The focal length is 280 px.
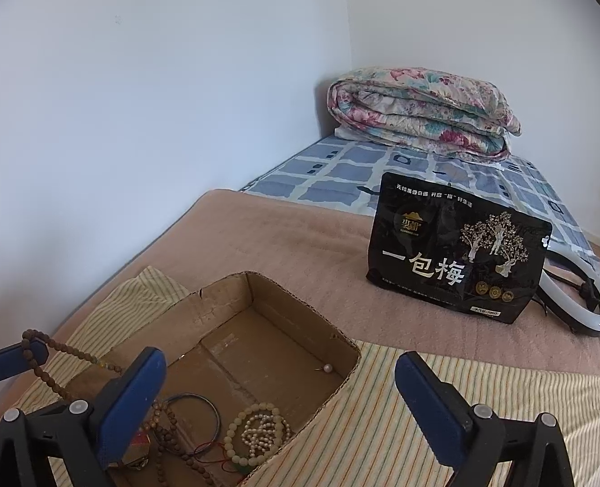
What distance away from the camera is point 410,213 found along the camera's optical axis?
0.318 meters

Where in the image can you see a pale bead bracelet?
[260, 436]

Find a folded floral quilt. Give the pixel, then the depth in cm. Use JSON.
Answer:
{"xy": [420, 113], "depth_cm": 86.9}

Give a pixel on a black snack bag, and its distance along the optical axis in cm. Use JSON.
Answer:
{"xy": [456, 262], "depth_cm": 30.4}

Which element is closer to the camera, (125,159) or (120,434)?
(120,434)

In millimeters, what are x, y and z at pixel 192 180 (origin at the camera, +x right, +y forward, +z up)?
(-227, 553, 139)

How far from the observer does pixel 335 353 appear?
0.816 ft

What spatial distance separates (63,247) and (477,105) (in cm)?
115.7

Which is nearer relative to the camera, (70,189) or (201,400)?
(201,400)

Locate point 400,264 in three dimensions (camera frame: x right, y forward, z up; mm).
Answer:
(127, 335, -25)

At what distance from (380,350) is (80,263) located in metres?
0.463

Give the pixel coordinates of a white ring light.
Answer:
[587,312]

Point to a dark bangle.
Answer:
(195, 411)

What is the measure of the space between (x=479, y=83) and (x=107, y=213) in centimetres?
114.6

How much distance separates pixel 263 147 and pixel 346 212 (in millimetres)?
369

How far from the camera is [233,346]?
0.285 metres

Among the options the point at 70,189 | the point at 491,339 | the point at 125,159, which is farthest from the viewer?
the point at 125,159

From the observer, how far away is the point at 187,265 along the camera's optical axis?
1.367 ft

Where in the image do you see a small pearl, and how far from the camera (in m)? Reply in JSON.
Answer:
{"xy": [326, 367], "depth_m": 0.262}

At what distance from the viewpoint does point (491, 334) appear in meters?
0.286

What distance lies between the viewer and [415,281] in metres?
0.334

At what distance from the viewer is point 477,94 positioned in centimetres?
70.8

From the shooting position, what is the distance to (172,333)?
0.262 metres
